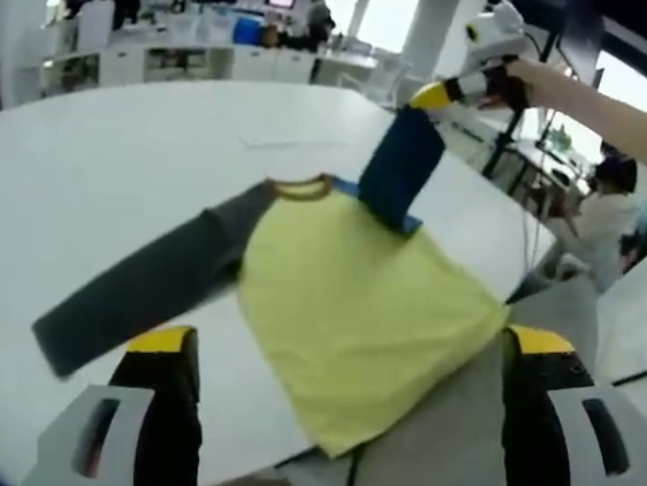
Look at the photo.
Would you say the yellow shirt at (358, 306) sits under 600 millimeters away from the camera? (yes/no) yes
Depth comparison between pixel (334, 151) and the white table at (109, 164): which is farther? I think pixel (334, 151).
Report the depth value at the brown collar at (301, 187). The depth is 53.0 centimeters.
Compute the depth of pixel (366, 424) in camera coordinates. Somewhere near 24.8 centimeters.
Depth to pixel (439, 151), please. Its depth is about 34.2 centimeters.
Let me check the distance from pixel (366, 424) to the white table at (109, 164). I get 60.5 centimeters.
